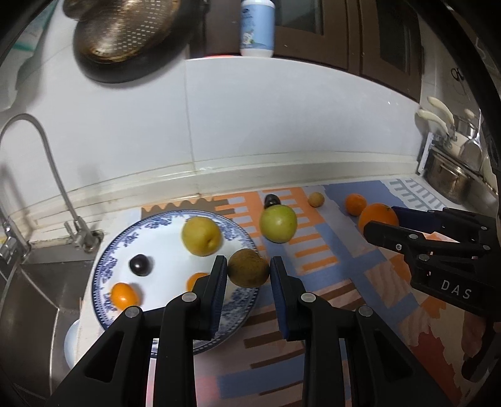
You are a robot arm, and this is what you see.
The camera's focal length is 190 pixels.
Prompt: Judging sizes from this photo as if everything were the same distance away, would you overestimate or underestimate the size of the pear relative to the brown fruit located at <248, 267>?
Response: Underestimate

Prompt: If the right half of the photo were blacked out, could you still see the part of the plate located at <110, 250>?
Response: Yes

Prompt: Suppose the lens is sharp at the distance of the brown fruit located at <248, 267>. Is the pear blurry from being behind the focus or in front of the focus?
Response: Behind the focus

